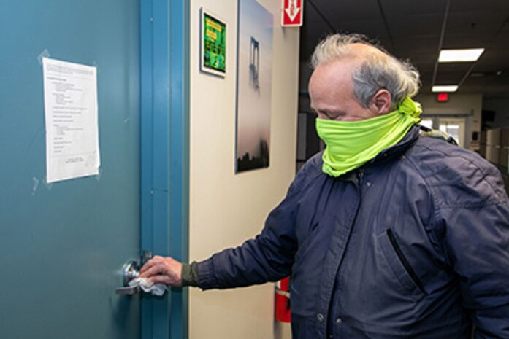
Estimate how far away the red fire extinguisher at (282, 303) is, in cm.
260.0
